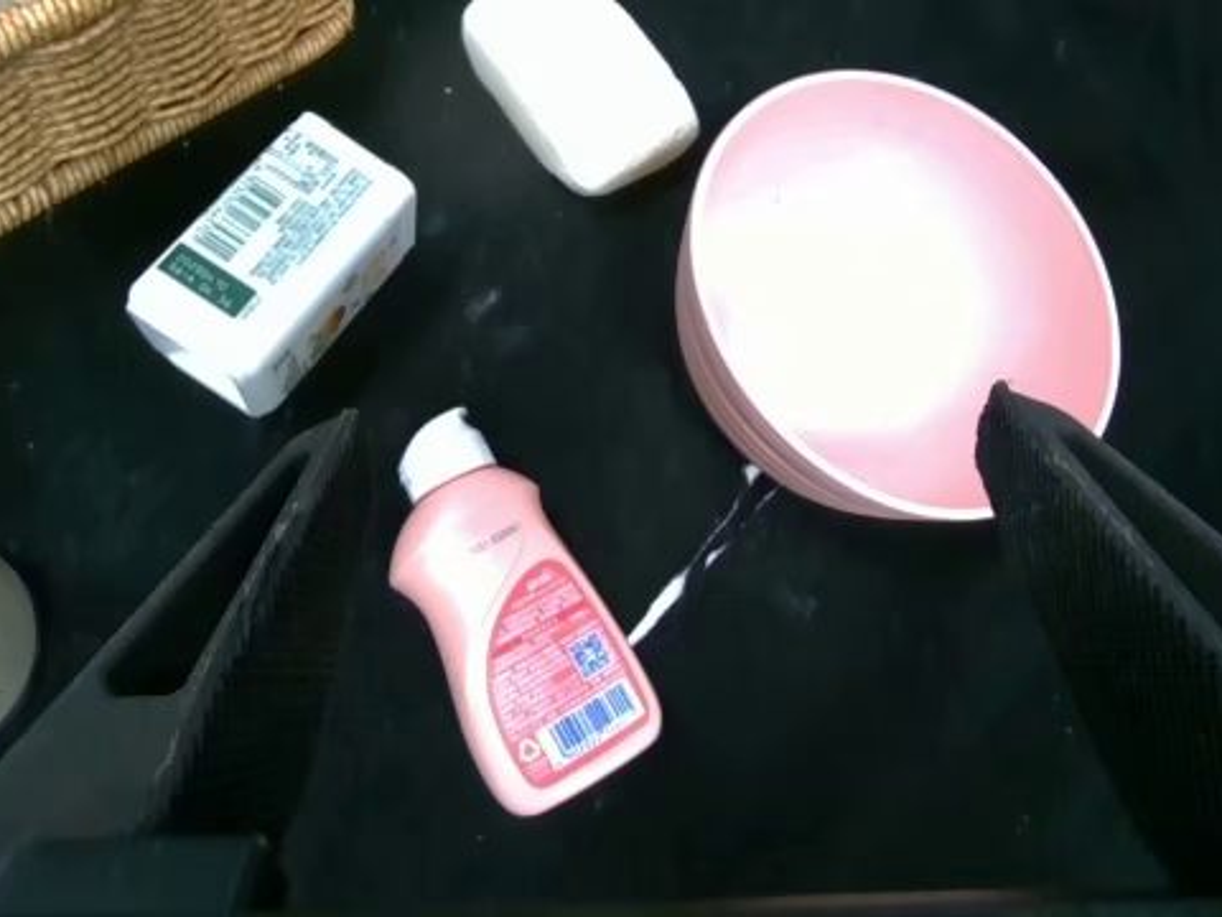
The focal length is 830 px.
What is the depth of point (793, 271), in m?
0.306
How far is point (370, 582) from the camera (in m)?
0.248
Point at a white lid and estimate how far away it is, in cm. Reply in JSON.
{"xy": [446, 454], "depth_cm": 24.5}
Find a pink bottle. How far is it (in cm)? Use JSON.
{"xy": [558, 711], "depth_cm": 22.5}
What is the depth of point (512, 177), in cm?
30.1
